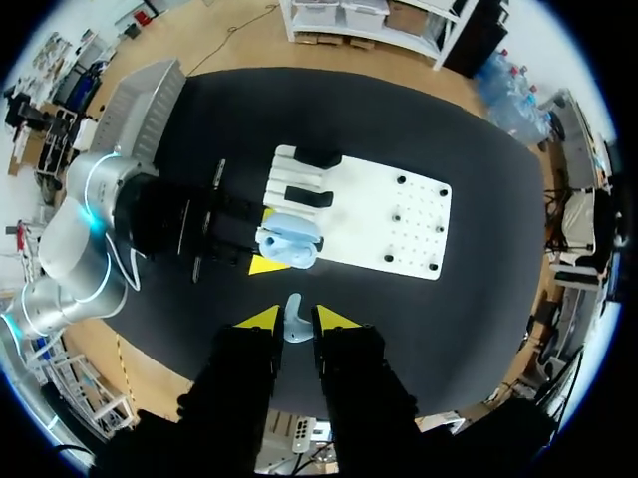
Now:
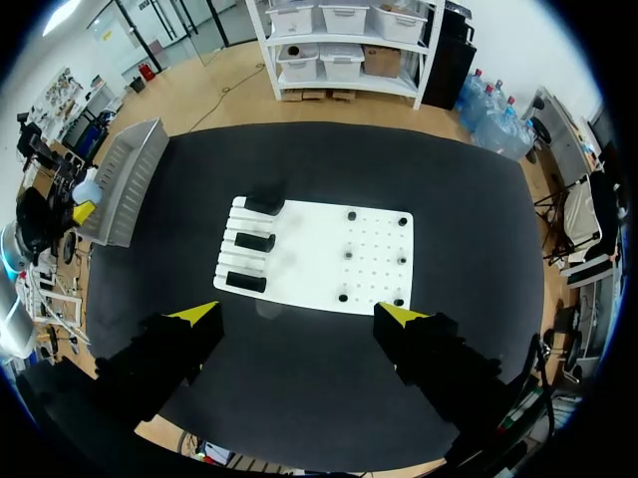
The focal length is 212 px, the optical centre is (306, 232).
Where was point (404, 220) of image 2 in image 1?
[445, 191]
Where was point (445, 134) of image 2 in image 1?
[462, 103]
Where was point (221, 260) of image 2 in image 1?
[266, 213]
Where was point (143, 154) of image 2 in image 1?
[157, 98]
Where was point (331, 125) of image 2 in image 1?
[378, 83]
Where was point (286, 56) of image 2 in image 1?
[304, 1]
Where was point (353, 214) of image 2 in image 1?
[402, 178]
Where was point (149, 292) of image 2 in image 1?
[172, 251]
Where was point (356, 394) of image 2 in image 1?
[387, 347]
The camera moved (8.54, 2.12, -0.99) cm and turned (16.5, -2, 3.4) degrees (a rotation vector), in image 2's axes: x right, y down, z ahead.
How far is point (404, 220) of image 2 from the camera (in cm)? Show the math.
Same point in image 1: (445, 191)
Lens distortion: too large to triangulate
Depth by eye ≈ 29.0 cm
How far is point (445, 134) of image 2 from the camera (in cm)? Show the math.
Same point in image 1: (462, 103)
Lens distortion: too large to triangulate
Depth by eye ≈ 122.2 cm
